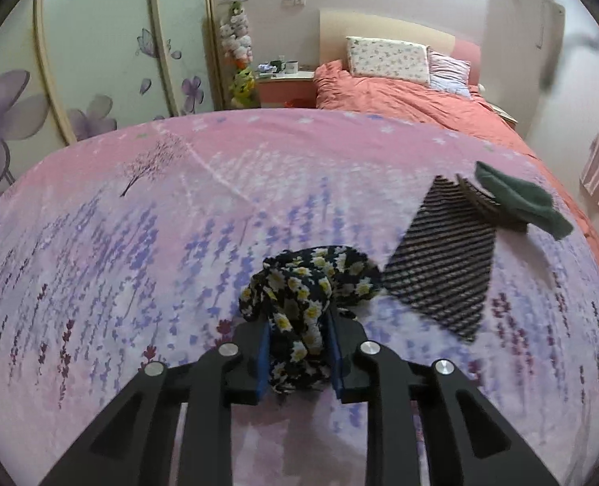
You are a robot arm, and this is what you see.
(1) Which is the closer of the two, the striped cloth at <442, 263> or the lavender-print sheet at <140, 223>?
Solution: The striped cloth.
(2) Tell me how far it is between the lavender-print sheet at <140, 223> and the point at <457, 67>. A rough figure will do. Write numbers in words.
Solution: Two hundred forty-two centimetres.
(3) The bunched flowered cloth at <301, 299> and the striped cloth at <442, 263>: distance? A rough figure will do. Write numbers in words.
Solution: Twelve centimetres.
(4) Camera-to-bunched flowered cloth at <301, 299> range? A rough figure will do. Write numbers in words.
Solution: Nine centimetres.
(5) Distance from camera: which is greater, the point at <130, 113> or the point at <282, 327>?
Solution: The point at <130, 113>.
